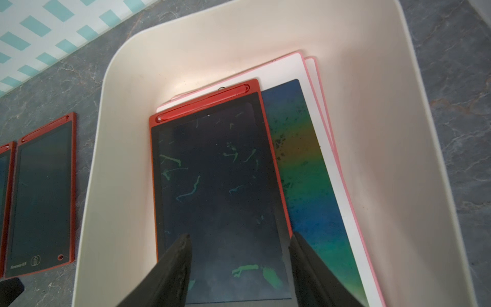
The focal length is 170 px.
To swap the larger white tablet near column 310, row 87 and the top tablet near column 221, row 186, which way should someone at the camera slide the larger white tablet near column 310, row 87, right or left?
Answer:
left
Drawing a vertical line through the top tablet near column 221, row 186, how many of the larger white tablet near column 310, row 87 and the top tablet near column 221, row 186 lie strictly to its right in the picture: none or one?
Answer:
one
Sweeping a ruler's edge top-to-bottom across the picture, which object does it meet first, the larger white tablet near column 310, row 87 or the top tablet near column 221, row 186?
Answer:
the larger white tablet
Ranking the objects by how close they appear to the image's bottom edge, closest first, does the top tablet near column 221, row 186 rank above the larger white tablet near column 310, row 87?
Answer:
yes
